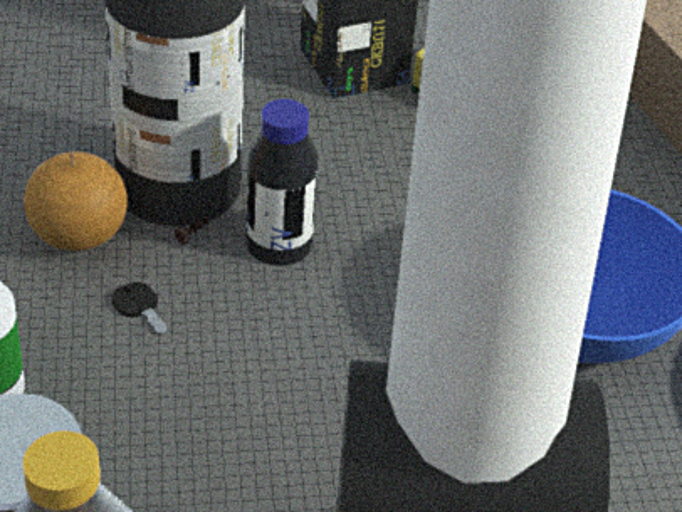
* **the point at (662, 81) depth (from camera):** 105 centimetres.
* **range to the point at (597, 321):** 90 centimetres.
* **measured depth of the point at (93, 193):** 89 centimetres.
* **shallower of the point at (390, 114) and the point at (104, 388):** The point at (104, 388).
* **distance between the point at (104, 388) and the point at (335, 88):** 33 centimetres.
* **the point at (335, 88) camera depth:** 106 centimetres.
* **the point at (649, 120) distance from lens:** 108 centimetres.
